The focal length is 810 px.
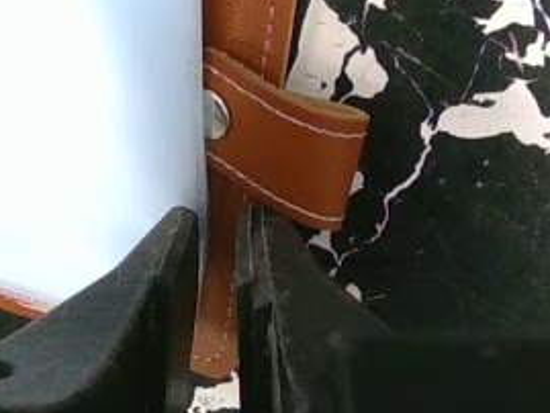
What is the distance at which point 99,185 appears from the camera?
0.155 m

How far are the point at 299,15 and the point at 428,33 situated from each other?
22 millimetres

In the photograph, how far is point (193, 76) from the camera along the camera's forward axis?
138mm

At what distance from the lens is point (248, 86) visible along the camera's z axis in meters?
0.134

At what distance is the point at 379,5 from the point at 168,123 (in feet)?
0.140

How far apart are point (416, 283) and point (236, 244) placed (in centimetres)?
3.4

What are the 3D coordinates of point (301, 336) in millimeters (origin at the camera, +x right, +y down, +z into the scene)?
(3, 14, 87)

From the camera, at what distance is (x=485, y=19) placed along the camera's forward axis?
12.6 cm

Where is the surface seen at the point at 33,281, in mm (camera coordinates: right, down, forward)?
(-50, 15, 169)

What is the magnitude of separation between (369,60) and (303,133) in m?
0.017

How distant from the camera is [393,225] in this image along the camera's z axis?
14.6cm

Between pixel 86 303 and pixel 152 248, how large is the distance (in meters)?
0.024

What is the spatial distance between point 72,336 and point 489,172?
7.9 cm

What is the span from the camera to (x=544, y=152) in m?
0.132

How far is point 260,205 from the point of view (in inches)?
5.67

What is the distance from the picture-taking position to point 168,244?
122 millimetres

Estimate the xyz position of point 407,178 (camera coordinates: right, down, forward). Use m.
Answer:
(0.023, -0.005, 0.142)

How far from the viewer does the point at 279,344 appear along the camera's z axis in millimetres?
85
